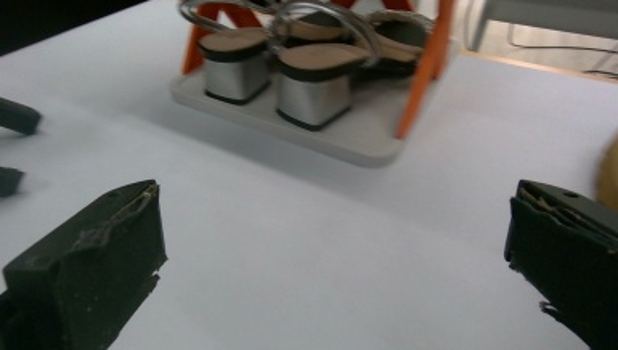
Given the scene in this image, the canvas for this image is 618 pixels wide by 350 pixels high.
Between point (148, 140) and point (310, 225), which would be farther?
point (148, 140)

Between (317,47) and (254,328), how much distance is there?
0.720ft

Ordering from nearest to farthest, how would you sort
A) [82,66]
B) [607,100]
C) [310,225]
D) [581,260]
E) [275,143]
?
[581,260]
[310,225]
[275,143]
[607,100]
[82,66]

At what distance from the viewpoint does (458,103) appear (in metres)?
0.33

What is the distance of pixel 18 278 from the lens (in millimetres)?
52

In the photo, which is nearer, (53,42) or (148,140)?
(148,140)

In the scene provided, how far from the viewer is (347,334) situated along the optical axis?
18.2 centimetres

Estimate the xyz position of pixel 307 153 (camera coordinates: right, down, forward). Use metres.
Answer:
(-0.001, -0.018, 0.285)

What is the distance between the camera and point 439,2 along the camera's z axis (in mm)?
242

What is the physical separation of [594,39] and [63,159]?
2.45 metres

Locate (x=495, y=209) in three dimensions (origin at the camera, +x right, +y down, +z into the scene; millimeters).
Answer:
(127, 24, 240)

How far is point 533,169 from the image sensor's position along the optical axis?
0.878ft

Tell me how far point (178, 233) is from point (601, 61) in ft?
7.15

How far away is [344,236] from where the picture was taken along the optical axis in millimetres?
226

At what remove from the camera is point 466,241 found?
0.22 metres

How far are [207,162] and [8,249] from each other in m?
0.14

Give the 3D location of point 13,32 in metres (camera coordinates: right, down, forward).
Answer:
(-0.777, -0.374, 0.891)

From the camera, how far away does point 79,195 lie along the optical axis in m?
0.26

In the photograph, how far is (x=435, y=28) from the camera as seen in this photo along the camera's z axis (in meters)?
0.26

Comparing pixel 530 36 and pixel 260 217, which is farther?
pixel 530 36

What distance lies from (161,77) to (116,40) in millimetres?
140

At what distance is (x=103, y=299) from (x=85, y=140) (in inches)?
11.55

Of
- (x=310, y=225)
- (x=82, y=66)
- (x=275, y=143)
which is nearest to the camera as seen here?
(x=310, y=225)
